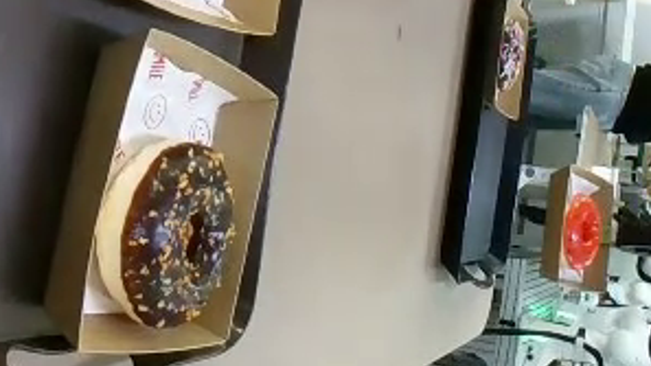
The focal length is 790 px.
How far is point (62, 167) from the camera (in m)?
0.333
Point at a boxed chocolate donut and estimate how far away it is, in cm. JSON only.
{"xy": [161, 93], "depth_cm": 38.2}
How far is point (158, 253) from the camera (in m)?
0.349
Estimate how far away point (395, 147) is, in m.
0.745
